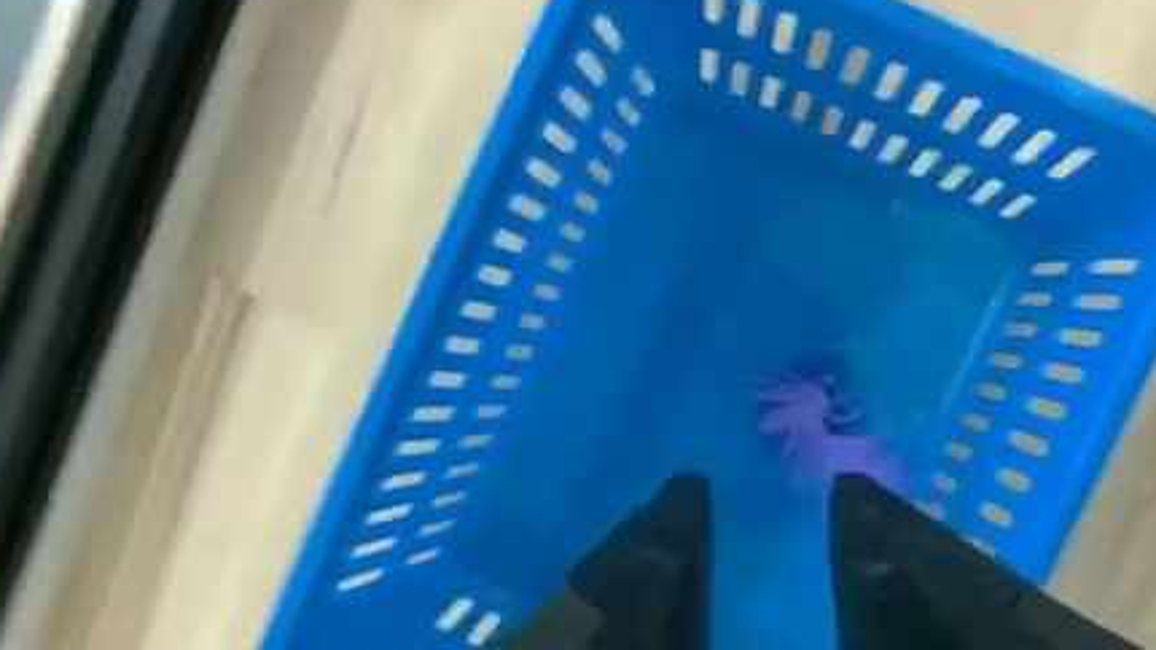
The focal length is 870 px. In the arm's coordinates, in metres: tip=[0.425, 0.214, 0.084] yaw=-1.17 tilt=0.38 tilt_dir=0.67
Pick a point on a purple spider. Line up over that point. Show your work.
Purple spider: at (815, 425)
Spot straight below the gripper: (787, 459)
Error right in the image ≈ 0.006 m
Error up in the image ≈ 0.007 m
Image right, in the arm's axes = (cos(yaw), sin(yaw)) = (cos(-1.17), sin(-1.17)) = (0.390, -0.921)
Image up, in the arm's axes = (-sin(yaw), cos(yaw)) = (0.921, 0.390)
Move = error right * image right + error up * image up = 0.006 * (0.390, -0.921) + 0.007 * (0.921, 0.390) = (0.009, -0.003) m
Target = tip + move = (0.425, 0.214) + (0.009, -0.003) = (0.434, 0.211) m
Length of the move = sqrt(0.009^2 + (-0.003)^2) = 0.009 m
Already lined up (within 0.02 m)? 0.009 < 0.02, so yes
